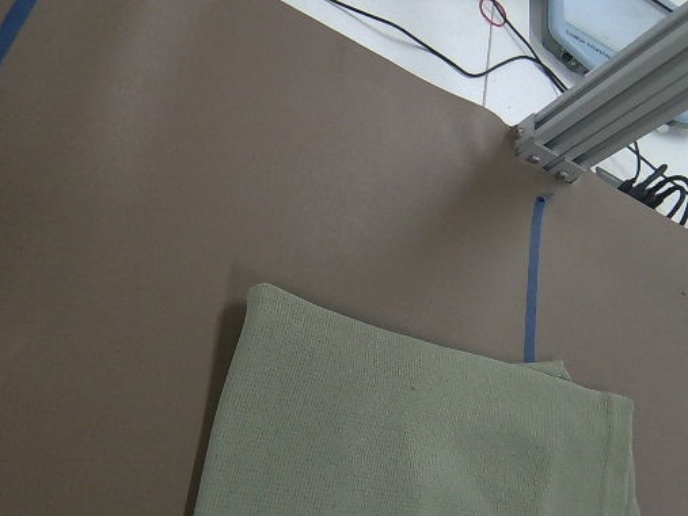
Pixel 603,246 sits 55.5 cm from the camera.
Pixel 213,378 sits 35.2 cm from the camera.
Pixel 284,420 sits 36.0 cm from the camera.
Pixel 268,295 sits 38.3 cm from the camera.
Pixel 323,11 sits 64.6 cm from the camera.
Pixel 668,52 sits 41.8 cm from the camera.
